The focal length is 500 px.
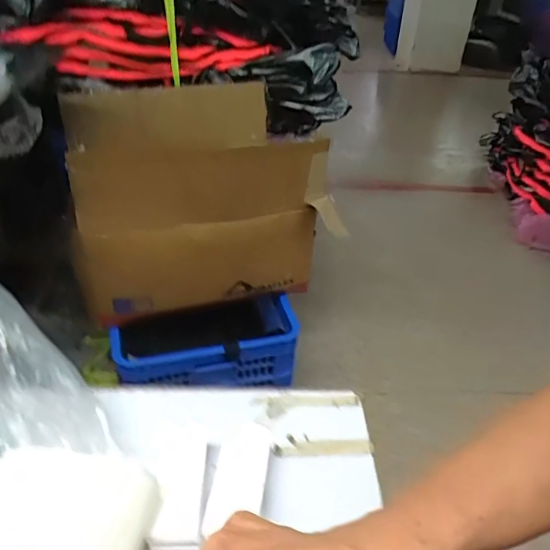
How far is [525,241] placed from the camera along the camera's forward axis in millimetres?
2004

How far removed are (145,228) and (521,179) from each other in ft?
6.024

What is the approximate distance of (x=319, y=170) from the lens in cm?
106.4

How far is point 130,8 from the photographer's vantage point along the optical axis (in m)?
1.278

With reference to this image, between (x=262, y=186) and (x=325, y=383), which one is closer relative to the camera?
(x=262, y=186)

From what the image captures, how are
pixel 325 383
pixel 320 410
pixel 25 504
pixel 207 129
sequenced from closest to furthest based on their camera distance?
pixel 25 504 < pixel 320 410 < pixel 207 129 < pixel 325 383

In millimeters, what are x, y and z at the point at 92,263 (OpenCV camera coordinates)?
(-366, -22, 998)

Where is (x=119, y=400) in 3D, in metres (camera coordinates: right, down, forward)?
(-0.123, 0.099, 0.395)

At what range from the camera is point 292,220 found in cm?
109.5

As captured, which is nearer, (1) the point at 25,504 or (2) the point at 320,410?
(1) the point at 25,504

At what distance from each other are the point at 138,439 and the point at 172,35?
1.160 m

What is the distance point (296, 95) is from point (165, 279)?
0.653 m

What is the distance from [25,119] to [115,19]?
0.546 m

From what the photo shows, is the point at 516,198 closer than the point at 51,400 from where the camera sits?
No

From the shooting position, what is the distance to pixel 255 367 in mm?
1142

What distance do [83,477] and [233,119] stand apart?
1.090m

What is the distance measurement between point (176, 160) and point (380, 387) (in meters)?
0.878

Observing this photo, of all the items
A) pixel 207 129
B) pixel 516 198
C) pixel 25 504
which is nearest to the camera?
pixel 25 504

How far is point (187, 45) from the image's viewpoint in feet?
4.382

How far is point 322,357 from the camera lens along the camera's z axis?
144.4 cm

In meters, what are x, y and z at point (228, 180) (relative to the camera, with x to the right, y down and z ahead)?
(-0.093, -0.187, 0.990)

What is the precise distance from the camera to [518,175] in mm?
2230

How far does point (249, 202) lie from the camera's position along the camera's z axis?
3.461 ft
